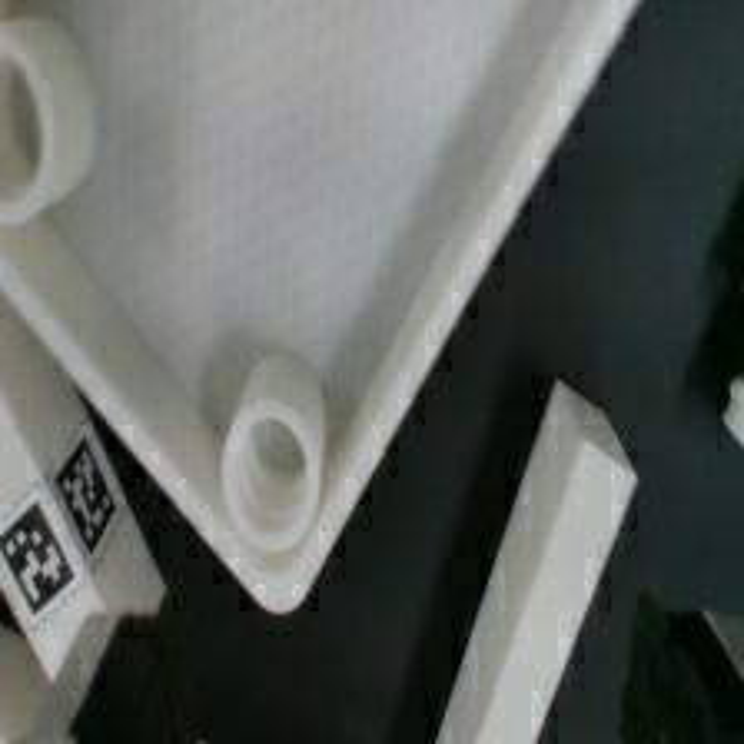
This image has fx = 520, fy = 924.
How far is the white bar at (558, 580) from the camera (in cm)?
19.8
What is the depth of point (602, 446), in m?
0.182
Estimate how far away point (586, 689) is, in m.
0.232
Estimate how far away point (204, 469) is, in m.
0.192
